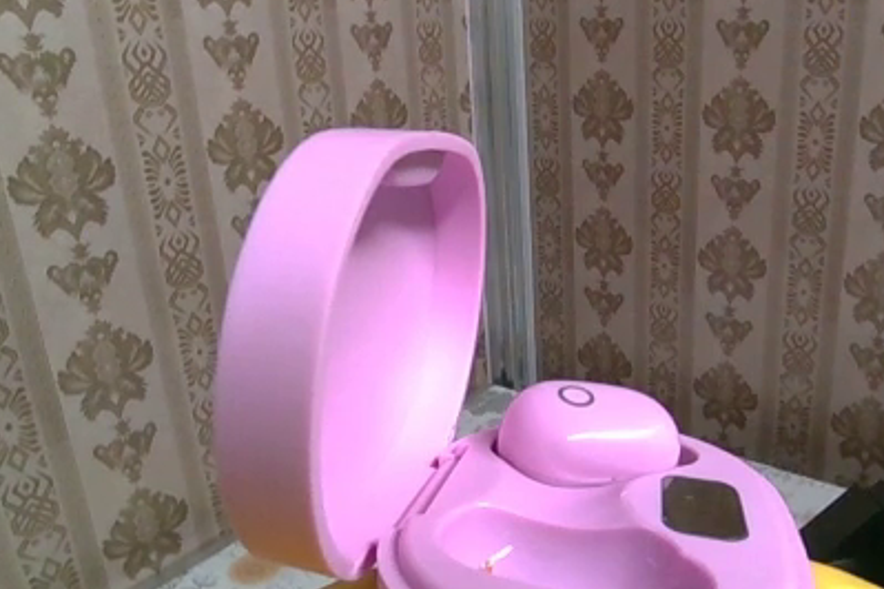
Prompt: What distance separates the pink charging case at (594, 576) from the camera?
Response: The pink charging case at (594, 576) sits about 8.1 cm away.

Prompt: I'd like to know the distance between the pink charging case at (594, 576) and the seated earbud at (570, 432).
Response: 1.7 cm

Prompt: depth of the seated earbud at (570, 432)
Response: Estimated at 9.3 cm.

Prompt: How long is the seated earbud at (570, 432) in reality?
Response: close to 2.0 cm

